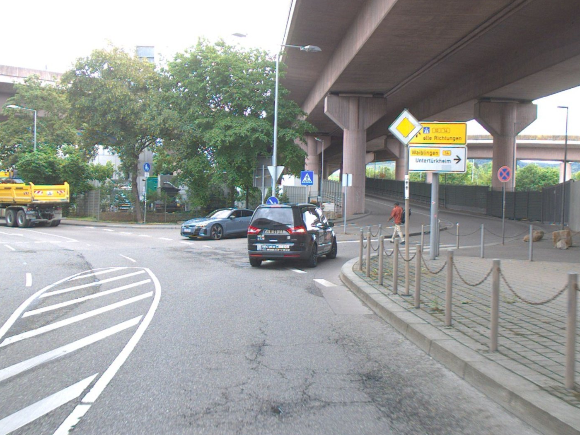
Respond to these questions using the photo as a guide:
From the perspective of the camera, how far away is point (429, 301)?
10449mm

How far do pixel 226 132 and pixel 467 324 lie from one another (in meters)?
37.1

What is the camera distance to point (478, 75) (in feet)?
196

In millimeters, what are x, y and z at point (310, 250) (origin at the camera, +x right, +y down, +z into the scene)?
(541, 844, 17928)

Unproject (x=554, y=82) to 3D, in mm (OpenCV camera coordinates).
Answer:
(20067, -9784, 50547)

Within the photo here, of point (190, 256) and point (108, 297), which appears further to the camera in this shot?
point (190, 256)

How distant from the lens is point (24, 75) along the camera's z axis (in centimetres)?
6332

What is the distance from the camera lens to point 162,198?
5351 centimetres

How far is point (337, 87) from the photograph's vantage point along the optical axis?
55.6 m

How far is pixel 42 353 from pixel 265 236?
418 inches

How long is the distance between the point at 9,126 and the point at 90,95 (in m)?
13.7

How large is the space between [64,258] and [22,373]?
1612 cm

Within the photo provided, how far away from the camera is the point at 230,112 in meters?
47.1

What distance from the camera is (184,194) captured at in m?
52.4

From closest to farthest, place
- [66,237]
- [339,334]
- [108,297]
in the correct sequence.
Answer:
1. [339,334]
2. [108,297]
3. [66,237]

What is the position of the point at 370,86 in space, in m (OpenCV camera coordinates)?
(6.70, -10.31, 55.35)

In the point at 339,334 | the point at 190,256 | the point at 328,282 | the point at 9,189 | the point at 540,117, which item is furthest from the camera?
the point at 540,117

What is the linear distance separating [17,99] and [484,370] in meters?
58.0

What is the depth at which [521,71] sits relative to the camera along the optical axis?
50.2 m

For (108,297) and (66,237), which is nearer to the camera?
(108,297)

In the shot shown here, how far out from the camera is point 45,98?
56650 mm

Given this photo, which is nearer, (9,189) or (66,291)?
(66,291)

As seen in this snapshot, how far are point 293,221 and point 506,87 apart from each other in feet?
134
